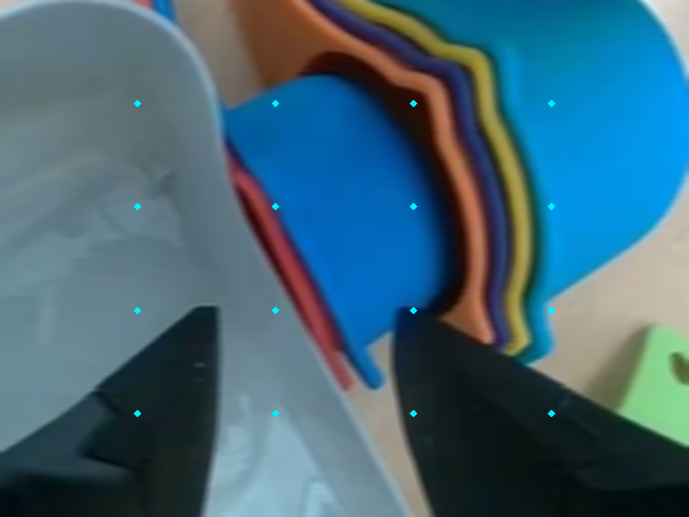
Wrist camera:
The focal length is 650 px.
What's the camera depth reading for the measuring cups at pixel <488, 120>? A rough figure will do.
Approximately 5 in
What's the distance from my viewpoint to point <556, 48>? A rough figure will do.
Approximately 5 in
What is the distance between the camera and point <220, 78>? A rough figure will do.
Approximately 7 in
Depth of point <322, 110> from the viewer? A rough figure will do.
Approximately 5 in
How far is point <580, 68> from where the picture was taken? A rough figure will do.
Approximately 5 in
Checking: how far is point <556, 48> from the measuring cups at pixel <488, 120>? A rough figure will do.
Approximately 1 in
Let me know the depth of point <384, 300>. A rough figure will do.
Approximately 5 in
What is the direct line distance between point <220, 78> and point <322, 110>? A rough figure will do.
Approximately 3 in
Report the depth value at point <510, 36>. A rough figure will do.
Approximately 5 in
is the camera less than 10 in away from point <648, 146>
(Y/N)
Y
